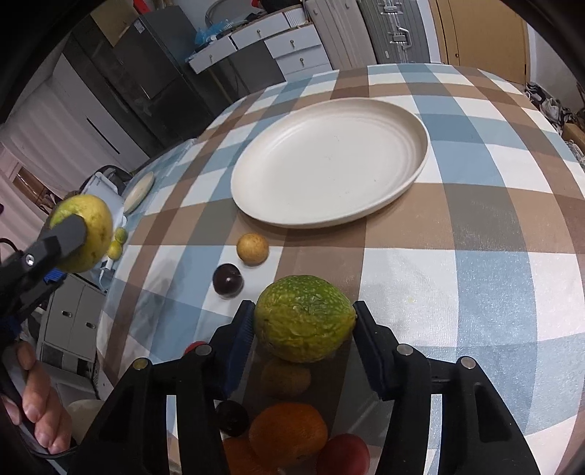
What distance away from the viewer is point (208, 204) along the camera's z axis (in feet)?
0.88

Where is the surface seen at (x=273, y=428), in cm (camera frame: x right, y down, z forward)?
(-1.5, 9.0, 8.8)

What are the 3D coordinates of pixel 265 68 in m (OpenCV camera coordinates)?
(-0.342, -1.669, 1.499)

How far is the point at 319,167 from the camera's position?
22.0 centimetres

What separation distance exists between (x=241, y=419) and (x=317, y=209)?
177 millimetres

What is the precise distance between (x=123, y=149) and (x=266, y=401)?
3.51m

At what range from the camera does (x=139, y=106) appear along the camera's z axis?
1501 millimetres

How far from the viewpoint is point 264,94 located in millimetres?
436

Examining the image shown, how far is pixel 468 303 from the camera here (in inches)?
4.51

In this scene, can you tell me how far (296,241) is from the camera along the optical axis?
7.39 inches

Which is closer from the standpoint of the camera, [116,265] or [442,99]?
[442,99]

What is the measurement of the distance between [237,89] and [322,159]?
7.101 feet

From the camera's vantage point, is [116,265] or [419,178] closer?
[419,178]

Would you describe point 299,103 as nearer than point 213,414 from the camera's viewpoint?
No

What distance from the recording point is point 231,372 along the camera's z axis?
71 millimetres

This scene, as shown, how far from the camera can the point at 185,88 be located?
1.34 metres

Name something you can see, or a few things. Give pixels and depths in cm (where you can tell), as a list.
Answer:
- plate (329, 160): 21.9 cm
- bumpy green fruit (303, 323): 10.0 cm
- small tan fruit (252, 248): 17.6 cm
- brown fruit (285, 376): 11.6 cm
- red fruit (347, 453)
- dark plum (228, 279): 17.2 cm

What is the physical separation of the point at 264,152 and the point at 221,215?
94 millimetres
